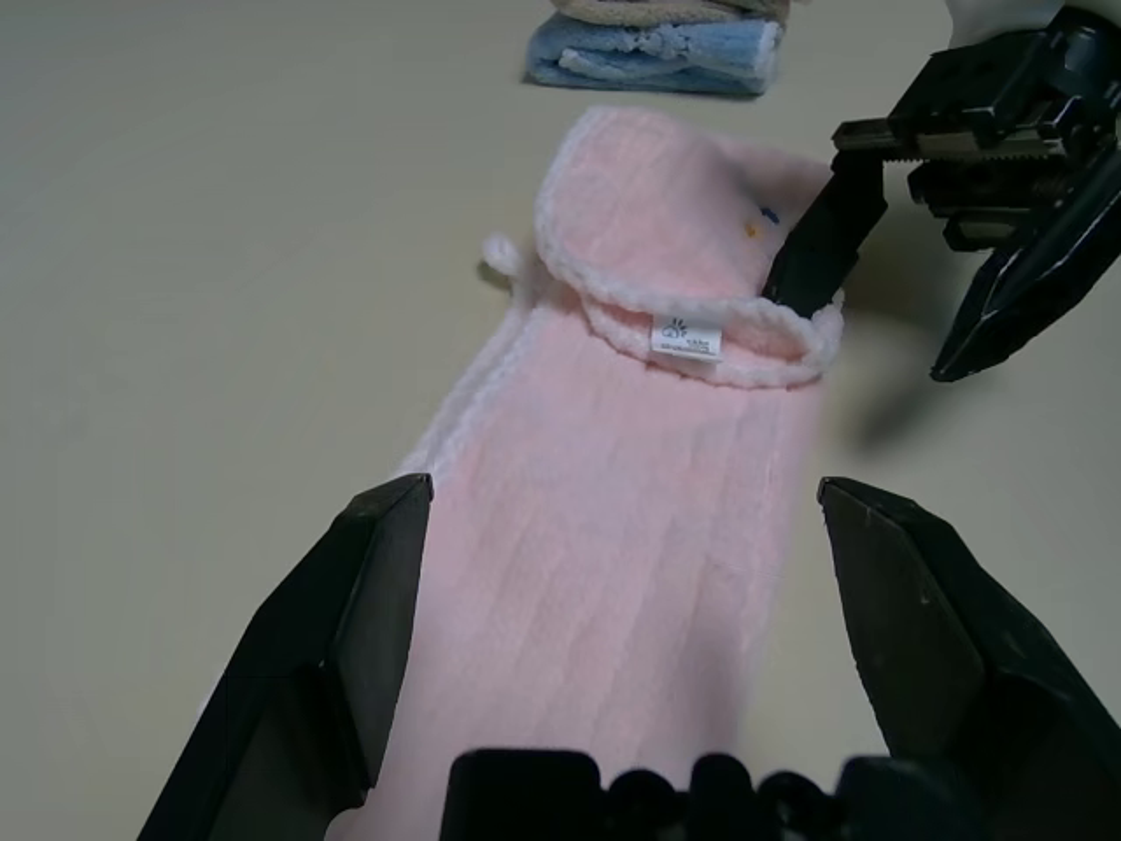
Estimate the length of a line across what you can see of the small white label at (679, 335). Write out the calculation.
Physical size: about 2.5 cm
Edge pixels: (653, 331), (720, 343)
Size in the image = sqrt((720 - 653)^2 + (343 - 331)^2) = 68 px
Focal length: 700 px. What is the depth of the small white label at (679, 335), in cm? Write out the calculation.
Depth = focal length * physical size / size in the image = 700 * 2.5 / 68 = 25.7 cm
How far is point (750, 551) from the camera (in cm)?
21.5
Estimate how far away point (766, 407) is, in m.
0.25
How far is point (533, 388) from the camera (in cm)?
26.0
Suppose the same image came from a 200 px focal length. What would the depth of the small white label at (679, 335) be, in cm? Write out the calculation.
Depth = focal length * physical size / size in the image = 200 * 2.5 / 68 = 7.4 cm
